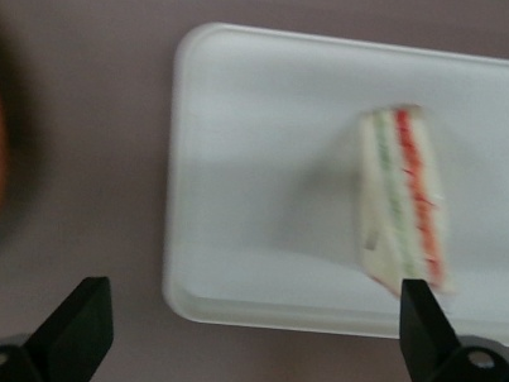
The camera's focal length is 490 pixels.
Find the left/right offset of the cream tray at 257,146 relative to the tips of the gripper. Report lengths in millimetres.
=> left 19
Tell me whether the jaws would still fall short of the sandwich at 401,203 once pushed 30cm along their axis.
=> No.
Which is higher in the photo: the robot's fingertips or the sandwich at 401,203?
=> The sandwich at 401,203.
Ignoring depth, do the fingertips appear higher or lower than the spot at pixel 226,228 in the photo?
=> Lower.
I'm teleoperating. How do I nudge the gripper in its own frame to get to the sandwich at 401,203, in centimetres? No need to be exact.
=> right 9, down 3, forward 18
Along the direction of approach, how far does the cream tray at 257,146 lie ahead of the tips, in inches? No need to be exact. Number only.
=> 10
